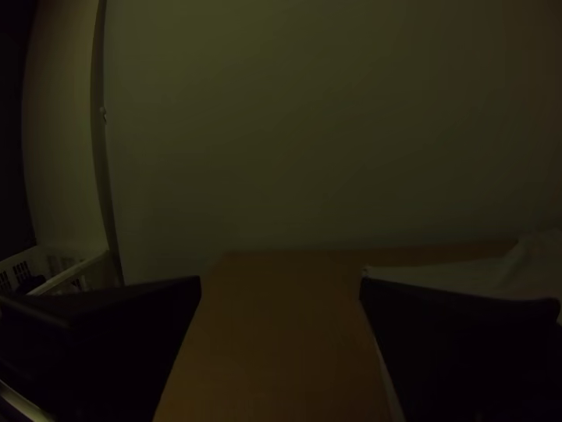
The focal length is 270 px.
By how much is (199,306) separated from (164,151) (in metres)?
0.407

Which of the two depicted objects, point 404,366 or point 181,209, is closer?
point 404,366

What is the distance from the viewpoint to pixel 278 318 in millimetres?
314

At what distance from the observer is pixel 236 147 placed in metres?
0.570

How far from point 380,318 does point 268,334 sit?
0.231 meters

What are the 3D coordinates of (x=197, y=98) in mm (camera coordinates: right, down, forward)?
(-188, -255, 556)

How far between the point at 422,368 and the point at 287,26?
62.4cm

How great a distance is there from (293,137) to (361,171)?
16.0cm

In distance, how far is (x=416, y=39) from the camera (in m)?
0.456

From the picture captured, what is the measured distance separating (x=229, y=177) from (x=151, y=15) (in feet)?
1.682

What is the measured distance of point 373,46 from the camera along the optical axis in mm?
478

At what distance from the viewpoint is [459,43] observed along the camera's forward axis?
0.435 meters

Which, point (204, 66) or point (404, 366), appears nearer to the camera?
point (404, 366)

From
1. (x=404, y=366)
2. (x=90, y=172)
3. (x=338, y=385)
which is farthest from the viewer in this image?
(x=90, y=172)

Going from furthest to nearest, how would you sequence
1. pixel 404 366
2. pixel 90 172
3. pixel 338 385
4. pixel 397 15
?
pixel 90 172 → pixel 397 15 → pixel 338 385 → pixel 404 366

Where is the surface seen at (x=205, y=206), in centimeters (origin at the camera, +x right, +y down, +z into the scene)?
(-17.5, -1.0, 61.3)

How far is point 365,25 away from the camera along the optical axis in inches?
18.38

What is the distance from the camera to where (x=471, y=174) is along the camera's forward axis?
50.5 centimetres

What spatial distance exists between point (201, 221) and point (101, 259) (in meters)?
0.348

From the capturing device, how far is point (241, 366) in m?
0.234

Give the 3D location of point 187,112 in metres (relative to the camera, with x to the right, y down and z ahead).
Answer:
(-0.214, -0.228, 0.567)

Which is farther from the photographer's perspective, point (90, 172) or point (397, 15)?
point (90, 172)

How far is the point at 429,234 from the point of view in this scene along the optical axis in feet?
1.812
